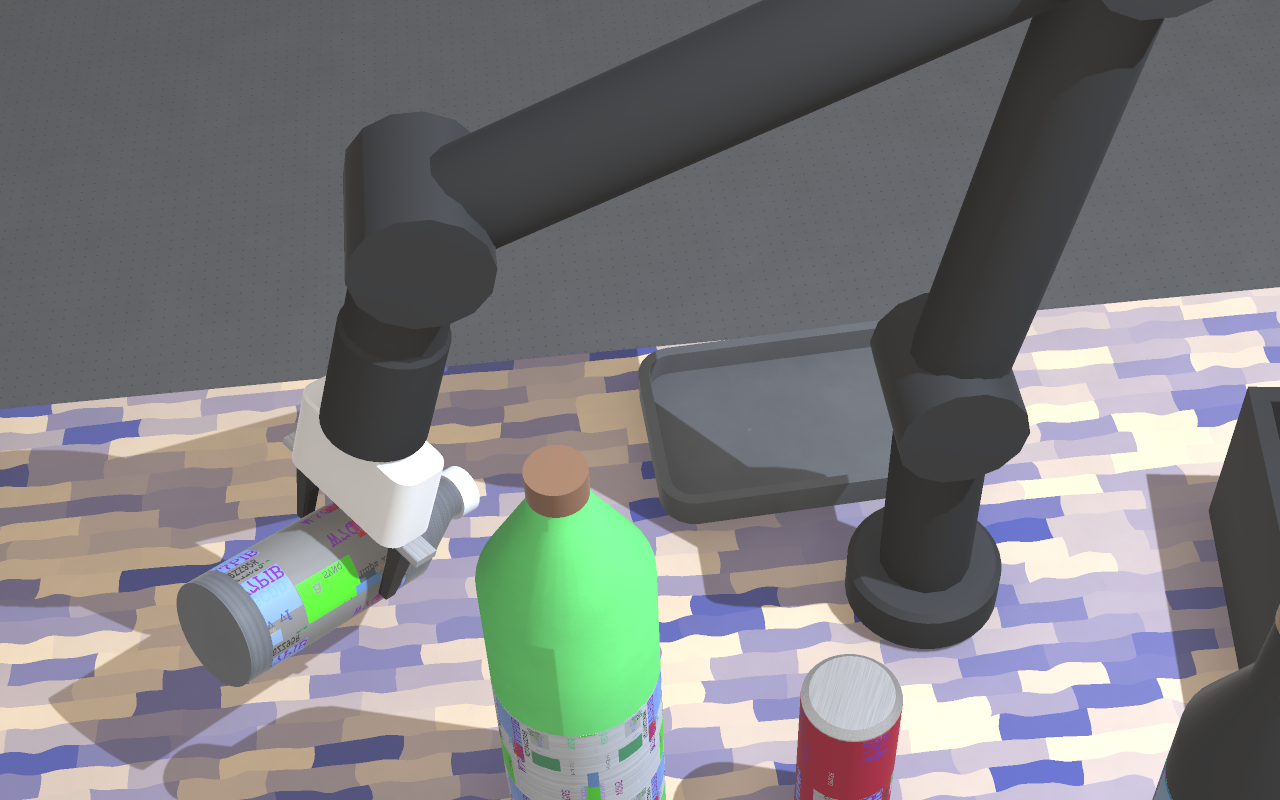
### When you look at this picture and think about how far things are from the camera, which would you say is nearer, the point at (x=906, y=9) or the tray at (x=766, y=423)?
Pretty sure it's the point at (x=906, y=9).

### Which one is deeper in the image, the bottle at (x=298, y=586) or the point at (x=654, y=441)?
The point at (x=654, y=441), it's more distant.

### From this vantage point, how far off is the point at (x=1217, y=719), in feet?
The point at (x=1217, y=719) sits about 2.8 feet away.

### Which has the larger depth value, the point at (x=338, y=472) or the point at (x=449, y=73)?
Probably the point at (x=449, y=73).

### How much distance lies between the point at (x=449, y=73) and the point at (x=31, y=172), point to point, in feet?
Roughly 1.8 feet.

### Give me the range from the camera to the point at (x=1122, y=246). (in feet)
It's about 7.4 feet away.

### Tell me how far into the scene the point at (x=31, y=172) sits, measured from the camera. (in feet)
Roughly 7.9 feet from the viewpoint.

